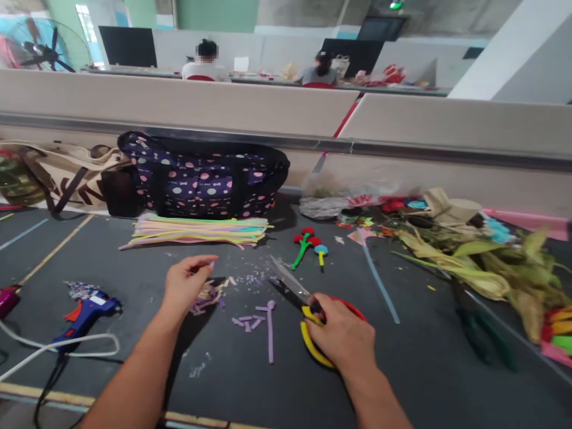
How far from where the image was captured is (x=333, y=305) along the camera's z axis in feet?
1.457

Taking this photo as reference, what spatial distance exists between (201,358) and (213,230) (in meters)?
0.302

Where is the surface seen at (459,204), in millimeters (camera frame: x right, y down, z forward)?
(406, -37, 710)

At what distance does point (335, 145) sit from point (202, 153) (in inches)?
12.20

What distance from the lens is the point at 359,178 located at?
70.4 centimetres

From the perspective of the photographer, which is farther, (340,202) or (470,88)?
(470,88)

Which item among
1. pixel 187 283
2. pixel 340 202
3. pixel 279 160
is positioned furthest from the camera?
pixel 340 202

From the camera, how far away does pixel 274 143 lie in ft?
1.924

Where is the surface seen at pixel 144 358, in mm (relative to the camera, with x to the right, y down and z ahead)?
(-181, 248, 292)

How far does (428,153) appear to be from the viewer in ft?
2.237

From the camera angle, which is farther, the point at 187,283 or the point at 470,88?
the point at 470,88

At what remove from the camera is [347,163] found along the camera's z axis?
0.683 metres

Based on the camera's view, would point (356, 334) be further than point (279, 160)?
No

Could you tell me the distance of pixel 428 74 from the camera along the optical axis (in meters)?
3.161

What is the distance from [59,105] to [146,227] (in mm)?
431

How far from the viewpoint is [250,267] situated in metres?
0.527

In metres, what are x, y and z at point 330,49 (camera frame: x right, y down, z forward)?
(0.518, -2.635, 2.871)

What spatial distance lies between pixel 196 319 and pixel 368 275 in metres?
0.378

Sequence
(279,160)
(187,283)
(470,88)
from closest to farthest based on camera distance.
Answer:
(187,283) < (279,160) < (470,88)

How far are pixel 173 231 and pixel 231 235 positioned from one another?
0.138 metres

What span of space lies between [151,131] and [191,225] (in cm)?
34.6

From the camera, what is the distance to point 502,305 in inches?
24.46

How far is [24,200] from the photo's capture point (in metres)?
0.529
